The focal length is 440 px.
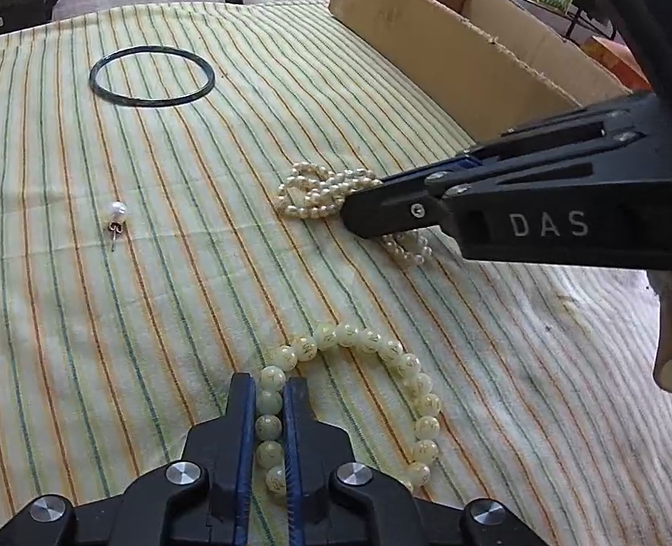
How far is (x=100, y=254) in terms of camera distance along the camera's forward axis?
5.07 inches

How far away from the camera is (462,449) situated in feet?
0.419

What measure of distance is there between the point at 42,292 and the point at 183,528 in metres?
0.094

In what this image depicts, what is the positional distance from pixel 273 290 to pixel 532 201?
86 millimetres

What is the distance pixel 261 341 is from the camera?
0.424 ft

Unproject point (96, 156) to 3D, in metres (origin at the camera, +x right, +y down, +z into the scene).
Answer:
(-0.097, -0.049, 0.155)

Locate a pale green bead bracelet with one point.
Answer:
[420, 391]

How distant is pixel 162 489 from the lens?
66 mm

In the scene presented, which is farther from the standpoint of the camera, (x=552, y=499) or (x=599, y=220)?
(x=552, y=499)

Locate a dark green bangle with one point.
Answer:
[152, 75]

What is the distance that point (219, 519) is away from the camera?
0.213ft

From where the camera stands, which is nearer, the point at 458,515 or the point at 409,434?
the point at 458,515

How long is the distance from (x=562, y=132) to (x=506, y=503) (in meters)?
0.128

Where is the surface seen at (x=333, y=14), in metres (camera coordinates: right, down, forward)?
(0.006, -0.216, 0.319)

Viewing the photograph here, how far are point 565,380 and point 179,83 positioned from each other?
0.231 m

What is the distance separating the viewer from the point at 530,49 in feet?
1.109

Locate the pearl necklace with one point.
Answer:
(314, 193)

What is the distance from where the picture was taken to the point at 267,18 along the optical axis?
0.289 metres

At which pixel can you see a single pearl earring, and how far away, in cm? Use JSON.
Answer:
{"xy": [117, 215], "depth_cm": 13.6}

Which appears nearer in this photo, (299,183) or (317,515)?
(317,515)

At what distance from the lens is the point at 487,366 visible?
0.495 ft
